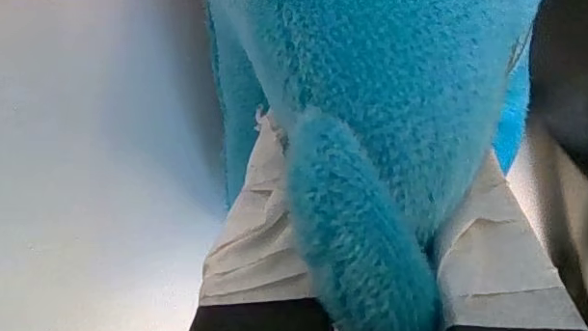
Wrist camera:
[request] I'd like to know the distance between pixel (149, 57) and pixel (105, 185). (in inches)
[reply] approx. 1.4 in
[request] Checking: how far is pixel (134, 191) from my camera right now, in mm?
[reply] approx. 159 mm
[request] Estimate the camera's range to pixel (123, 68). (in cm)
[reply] approx. 15.9 cm
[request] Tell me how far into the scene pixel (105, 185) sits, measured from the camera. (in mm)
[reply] approx. 154 mm
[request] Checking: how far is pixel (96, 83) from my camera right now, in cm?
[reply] approx. 15.3 cm
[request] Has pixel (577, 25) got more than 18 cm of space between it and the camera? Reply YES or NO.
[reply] YES
